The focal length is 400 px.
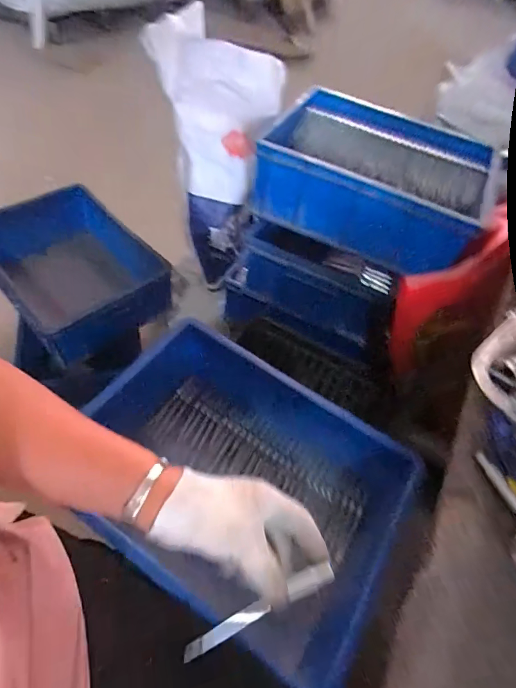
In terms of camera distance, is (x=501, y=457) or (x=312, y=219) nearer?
(x=501, y=457)

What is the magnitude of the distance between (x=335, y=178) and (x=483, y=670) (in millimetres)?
642

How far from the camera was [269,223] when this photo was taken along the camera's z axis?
82.9 centimetres

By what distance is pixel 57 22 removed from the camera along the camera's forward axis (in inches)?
83.73

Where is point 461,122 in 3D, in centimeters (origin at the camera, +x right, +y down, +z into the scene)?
(56.0, -61.1, 109.7)

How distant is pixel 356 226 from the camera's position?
753 millimetres

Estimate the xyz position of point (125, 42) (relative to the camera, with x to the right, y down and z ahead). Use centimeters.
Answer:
(-64.2, -146.0, 192.8)

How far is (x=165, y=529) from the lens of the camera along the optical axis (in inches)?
11.92

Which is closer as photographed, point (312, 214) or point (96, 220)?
point (312, 214)

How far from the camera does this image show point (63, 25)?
6.909ft

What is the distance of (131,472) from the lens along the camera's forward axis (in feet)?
0.995

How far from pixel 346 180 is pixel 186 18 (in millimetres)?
511

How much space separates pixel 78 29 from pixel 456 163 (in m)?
2.294

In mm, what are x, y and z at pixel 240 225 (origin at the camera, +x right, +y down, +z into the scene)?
(-38, -256, 862)

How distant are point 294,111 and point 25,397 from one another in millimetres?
729

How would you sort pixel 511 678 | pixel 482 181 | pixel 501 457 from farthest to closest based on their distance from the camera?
pixel 482 181 → pixel 501 457 → pixel 511 678

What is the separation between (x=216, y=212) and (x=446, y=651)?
0.794m

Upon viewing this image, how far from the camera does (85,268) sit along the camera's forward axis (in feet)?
3.164

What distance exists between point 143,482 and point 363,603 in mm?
281

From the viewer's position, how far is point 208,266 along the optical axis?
95.5 centimetres

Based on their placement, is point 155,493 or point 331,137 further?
point 331,137

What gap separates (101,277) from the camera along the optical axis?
955 millimetres

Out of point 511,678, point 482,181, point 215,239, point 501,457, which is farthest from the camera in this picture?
point 215,239
